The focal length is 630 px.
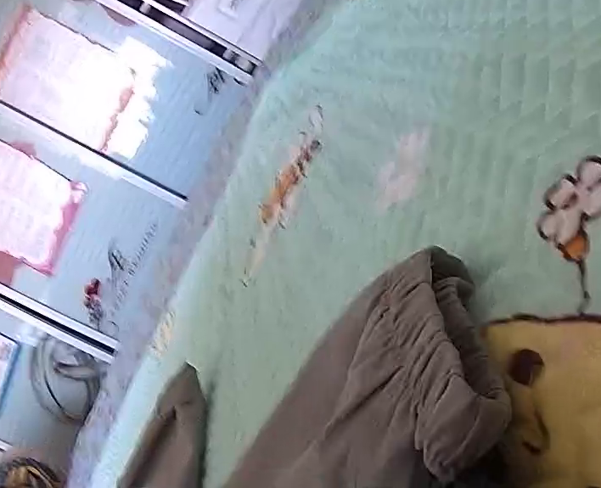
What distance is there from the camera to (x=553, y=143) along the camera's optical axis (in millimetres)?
206

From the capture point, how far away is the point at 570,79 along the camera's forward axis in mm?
214

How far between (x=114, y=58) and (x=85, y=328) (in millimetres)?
1130

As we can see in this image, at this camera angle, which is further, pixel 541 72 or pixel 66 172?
pixel 66 172

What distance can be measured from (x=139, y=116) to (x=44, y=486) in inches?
56.44

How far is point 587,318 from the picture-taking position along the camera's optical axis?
0.498 feet

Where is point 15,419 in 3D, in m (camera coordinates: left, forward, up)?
(1.398, 2.733, -0.770)

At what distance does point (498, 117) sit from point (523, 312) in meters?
0.109

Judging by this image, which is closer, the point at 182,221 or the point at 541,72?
the point at 541,72

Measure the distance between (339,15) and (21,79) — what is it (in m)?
1.992

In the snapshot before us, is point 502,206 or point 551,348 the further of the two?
point 502,206

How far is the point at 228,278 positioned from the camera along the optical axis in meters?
0.656

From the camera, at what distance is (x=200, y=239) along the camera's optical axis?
1111mm

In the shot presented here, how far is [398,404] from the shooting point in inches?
5.92

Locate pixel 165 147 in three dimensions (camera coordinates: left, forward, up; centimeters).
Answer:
(55.6, 253.2, 39.4)

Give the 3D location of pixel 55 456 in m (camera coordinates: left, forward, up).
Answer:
(1.233, 2.799, -0.964)

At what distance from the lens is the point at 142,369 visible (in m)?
1.046

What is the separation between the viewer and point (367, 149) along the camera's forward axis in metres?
0.410

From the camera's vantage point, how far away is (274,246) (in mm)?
526

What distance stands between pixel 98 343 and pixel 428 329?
273.0cm

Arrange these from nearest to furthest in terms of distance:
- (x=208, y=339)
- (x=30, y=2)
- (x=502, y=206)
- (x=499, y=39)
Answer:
(x=502, y=206) → (x=499, y=39) → (x=208, y=339) → (x=30, y=2)

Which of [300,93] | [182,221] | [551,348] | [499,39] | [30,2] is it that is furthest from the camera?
[30,2]

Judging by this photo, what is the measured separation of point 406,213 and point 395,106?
0.407ft
